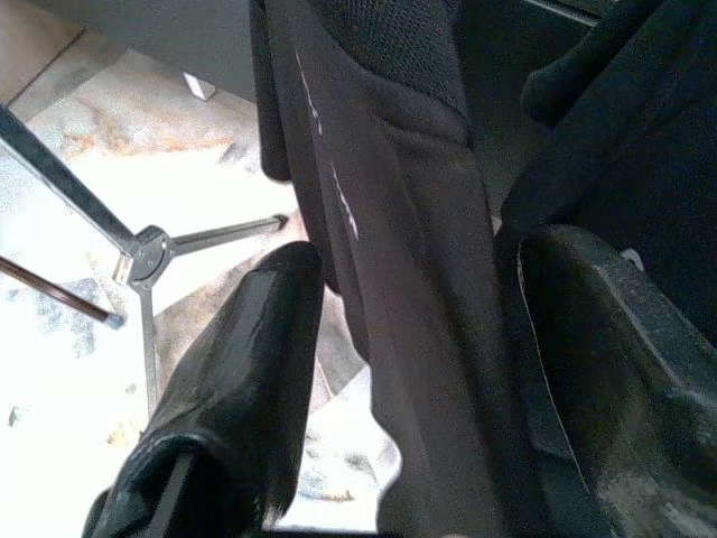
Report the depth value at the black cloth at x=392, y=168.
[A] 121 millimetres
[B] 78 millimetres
B

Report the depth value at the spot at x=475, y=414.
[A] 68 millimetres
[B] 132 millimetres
A

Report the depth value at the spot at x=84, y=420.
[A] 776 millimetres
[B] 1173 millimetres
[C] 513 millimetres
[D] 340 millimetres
A

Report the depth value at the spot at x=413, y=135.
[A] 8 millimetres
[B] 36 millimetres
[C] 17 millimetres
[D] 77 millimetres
D

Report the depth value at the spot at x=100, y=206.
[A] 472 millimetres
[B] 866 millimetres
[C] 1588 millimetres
A

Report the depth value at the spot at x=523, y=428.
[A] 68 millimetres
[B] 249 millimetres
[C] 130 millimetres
A

